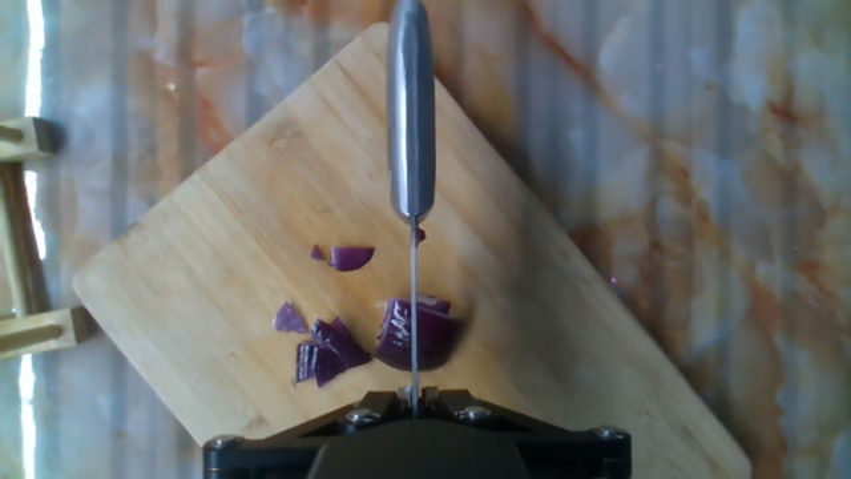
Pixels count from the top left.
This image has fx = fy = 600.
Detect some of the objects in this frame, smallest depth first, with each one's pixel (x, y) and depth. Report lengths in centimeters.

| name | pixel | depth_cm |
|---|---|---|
| red onion piece | [439, 333] | 33.5 |
| red onion piece | [337, 338] | 33.6 |
| red onion piece | [318, 362] | 33.7 |
| red onion piece | [287, 318] | 33.9 |
| wooden cutting board | [190, 294] | 33.9 |
| red onion piece | [341, 258] | 34.0 |

